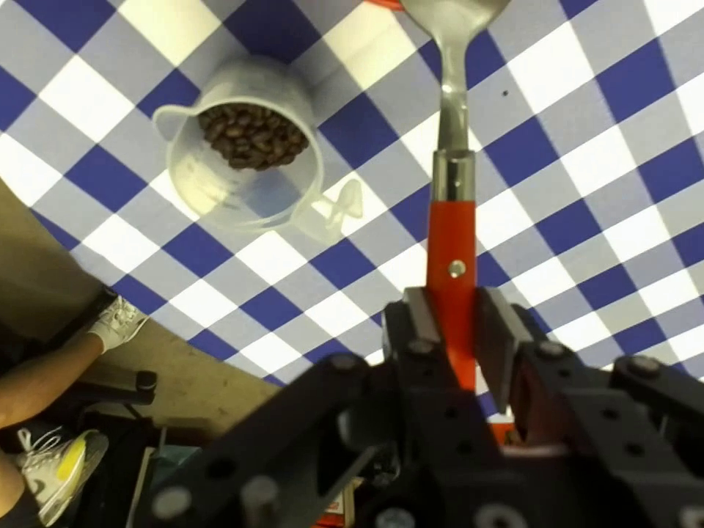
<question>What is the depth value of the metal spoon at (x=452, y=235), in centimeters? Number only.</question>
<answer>16.1</answer>
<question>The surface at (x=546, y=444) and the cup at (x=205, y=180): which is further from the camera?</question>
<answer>cup at (x=205, y=180)</answer>
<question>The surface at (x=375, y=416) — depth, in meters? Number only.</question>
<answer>0.121</answer>
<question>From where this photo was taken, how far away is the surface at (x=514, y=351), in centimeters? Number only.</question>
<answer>13.0</answer>
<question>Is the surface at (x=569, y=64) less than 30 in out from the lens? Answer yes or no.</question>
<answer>Yes</answer>
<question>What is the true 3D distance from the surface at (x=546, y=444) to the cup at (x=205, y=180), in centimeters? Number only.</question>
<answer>26.8</answer>
